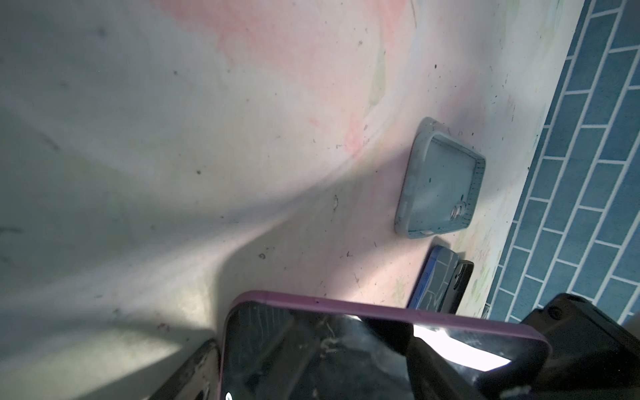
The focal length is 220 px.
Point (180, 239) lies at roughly 3.0 inches from the camera.
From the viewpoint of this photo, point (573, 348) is 4.9 inches away.
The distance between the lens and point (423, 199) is 7.3 inches.
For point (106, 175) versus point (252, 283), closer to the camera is point (106, 175).
